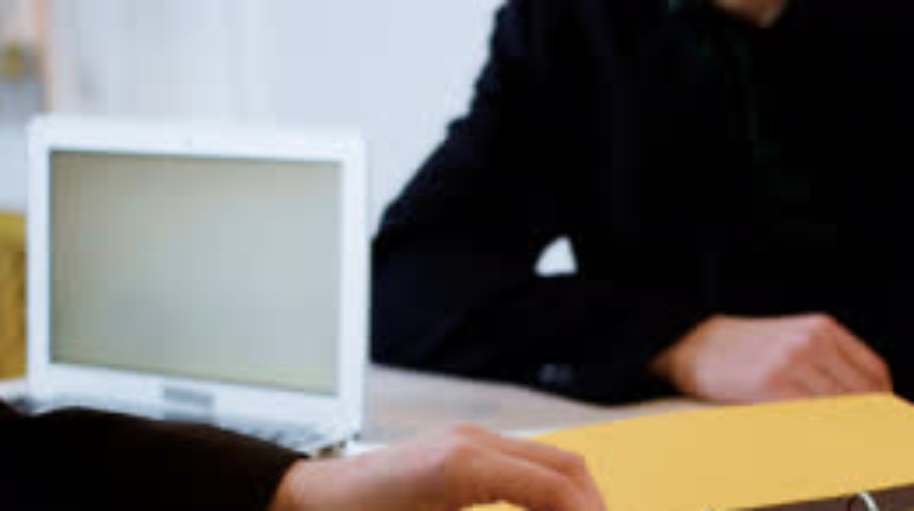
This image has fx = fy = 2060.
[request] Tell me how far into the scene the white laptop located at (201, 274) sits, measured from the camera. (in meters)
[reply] Approximately 1.418 m
